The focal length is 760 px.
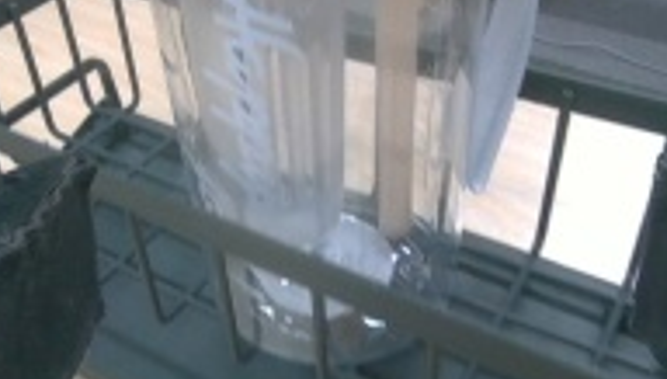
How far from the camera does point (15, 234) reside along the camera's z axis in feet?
0.244

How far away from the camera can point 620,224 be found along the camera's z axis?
31.0 centimetres

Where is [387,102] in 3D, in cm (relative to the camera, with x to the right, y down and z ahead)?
(1.1, -1.8, 15.2)

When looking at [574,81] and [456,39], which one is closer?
[456,39]

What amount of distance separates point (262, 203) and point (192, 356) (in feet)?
0.308

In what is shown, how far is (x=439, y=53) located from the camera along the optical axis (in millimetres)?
151

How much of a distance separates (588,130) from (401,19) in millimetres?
239

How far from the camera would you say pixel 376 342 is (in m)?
0.224

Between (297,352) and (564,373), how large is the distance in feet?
0.349

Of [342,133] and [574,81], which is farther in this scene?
[574,81]

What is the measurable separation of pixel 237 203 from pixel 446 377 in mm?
90

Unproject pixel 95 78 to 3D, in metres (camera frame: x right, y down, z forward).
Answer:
(-0.132, -0.062, 0.409)

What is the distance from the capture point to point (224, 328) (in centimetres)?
24.2

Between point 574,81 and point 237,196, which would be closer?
point 237,196

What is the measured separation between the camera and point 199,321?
24.6 centimetres

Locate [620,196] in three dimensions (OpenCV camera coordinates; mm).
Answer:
(119, 2, 322)

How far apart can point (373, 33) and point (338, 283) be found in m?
0.050

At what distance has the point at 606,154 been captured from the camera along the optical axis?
0.343 meters

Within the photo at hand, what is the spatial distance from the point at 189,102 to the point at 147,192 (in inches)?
0.99

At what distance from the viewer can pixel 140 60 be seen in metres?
0.418

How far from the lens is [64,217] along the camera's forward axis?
3.33 inches
